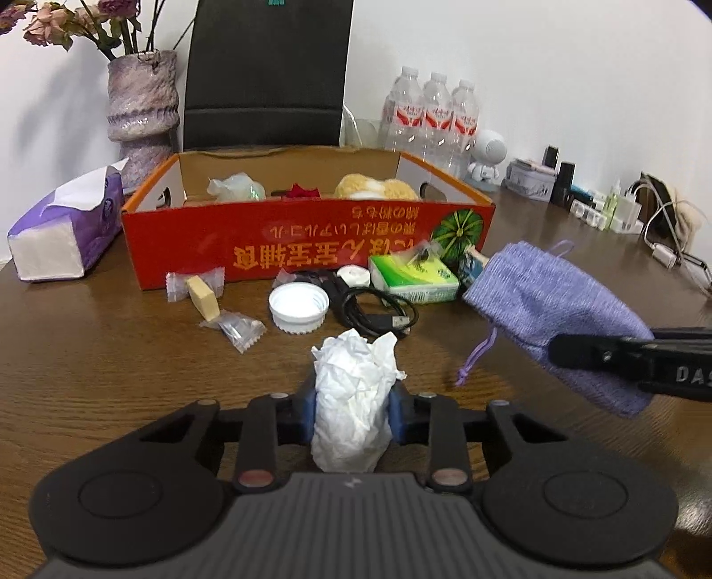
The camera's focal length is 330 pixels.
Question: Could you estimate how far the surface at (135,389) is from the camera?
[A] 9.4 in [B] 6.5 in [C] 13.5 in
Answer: [B] 6.5 in

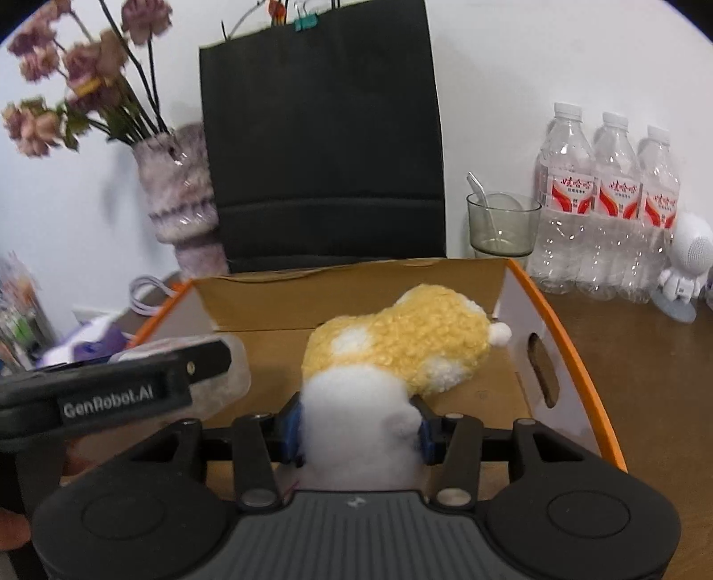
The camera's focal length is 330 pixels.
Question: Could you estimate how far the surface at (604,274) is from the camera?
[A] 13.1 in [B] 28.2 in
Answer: [A] 13.1 in

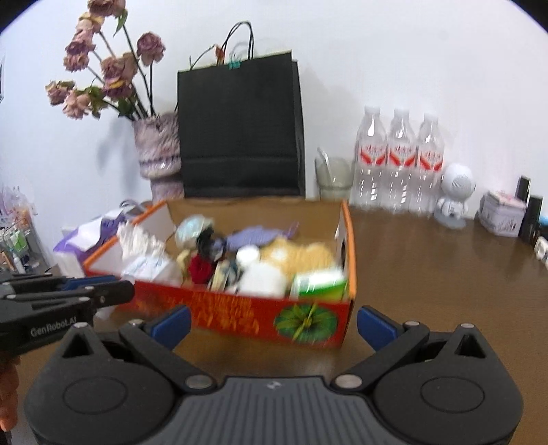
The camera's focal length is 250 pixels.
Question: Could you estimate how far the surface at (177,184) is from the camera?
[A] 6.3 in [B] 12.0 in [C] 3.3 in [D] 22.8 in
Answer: [D] 22.8 in

